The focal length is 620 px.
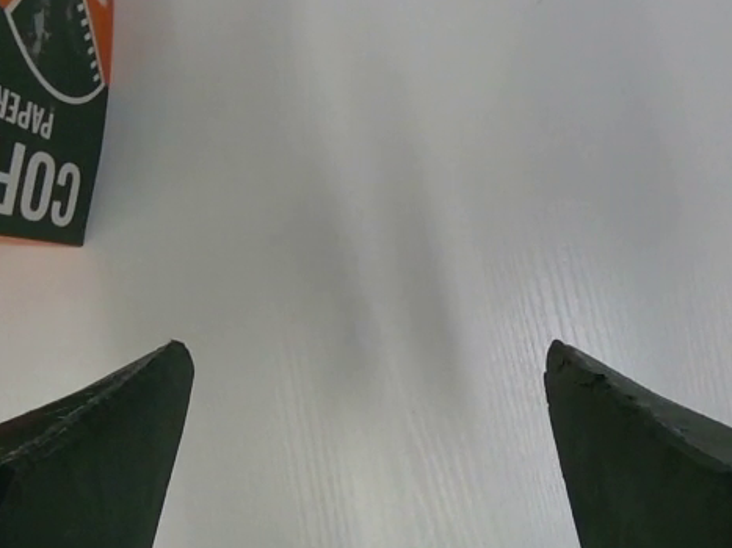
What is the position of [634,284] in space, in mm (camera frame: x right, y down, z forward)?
(117, 4, 264)

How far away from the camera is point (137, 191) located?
28.8 centimetres

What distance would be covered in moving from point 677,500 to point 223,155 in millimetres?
245

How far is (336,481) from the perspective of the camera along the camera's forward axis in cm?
27.4

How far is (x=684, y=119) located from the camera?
0.868 ft

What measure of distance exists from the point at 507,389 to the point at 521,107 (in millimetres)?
125

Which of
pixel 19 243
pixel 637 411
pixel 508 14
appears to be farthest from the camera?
pixel 508 14

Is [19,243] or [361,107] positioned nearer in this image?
[19,243]

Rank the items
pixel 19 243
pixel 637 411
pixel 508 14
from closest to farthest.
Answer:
1. pixel 637 411
2. pixel 19 243
3. pixel 508 14

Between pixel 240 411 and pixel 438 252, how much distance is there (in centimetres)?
11.4

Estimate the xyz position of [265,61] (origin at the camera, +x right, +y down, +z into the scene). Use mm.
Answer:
(-46, -98, 285)

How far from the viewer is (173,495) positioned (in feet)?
0.92

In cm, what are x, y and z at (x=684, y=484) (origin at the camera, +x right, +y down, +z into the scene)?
(4.4, 2.9, 8.2)

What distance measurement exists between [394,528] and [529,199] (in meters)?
0.16

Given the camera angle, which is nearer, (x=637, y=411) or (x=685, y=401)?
(x=637, y=411)

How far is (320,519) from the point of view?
0.27 metres

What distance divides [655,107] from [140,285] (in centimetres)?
24.6

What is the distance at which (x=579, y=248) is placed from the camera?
0.27 m

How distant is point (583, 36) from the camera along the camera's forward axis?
0.27 m

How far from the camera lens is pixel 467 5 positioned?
276 millimetres

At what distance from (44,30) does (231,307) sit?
134 millimetres

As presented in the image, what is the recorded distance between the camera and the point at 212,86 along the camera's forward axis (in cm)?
28.7
